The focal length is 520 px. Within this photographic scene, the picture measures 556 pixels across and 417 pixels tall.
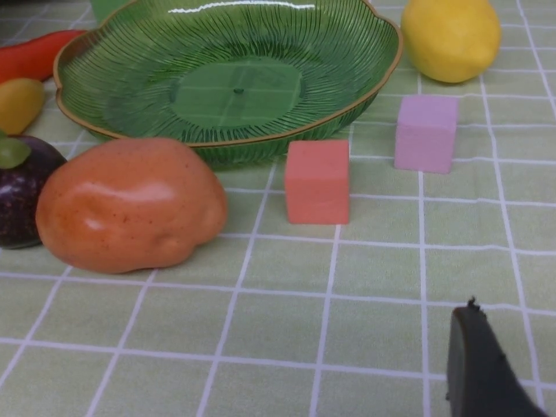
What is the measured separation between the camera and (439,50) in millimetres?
381

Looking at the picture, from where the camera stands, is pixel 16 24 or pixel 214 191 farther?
pixel 16 24

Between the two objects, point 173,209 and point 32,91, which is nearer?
point 173,209

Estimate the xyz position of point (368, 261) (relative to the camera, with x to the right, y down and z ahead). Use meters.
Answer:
(0.048, 0.028, 0.276)

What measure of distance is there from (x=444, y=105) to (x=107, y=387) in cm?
23.8

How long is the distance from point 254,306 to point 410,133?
0.137 meters

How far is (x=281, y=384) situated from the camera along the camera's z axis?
9.09 inches

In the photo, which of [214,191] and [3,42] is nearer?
[214,191]

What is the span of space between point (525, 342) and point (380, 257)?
0.082 meters

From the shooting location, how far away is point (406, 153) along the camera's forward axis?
32.0cm

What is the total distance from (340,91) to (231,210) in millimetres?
136

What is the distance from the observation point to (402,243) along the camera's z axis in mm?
283

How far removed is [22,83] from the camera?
0.422 m

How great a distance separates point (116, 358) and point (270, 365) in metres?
0.073

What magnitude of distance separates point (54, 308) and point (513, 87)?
34.2 cm

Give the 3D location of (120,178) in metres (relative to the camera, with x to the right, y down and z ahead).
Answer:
(-0.075, -0.015, 0.261)

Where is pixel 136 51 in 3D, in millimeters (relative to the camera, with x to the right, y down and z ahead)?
(-118, -132, 458)

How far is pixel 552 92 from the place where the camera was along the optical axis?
0.375 meters

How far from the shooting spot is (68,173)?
26.9 centimetres

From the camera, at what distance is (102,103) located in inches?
16.01

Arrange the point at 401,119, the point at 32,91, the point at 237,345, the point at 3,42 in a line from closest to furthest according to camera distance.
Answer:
1. the point at 237,345
2. the point at 401,119
3. the point at 32,91
4. the point at 3,42

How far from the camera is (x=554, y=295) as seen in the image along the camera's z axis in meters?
0.246

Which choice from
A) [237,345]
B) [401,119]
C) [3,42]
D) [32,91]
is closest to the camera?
[237,345]
